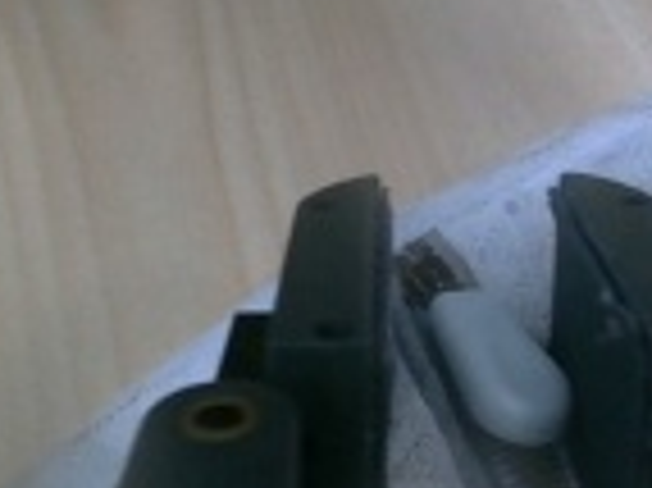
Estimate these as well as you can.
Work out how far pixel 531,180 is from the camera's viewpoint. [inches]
That's 5 inches.
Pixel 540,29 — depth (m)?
0.13 meters, roughly.
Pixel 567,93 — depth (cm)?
Somewhere near 13 centimeters.
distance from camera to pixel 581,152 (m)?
About 0.12 meters.
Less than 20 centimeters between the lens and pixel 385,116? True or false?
True.
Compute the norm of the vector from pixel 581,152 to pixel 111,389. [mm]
About 64 millimeters.
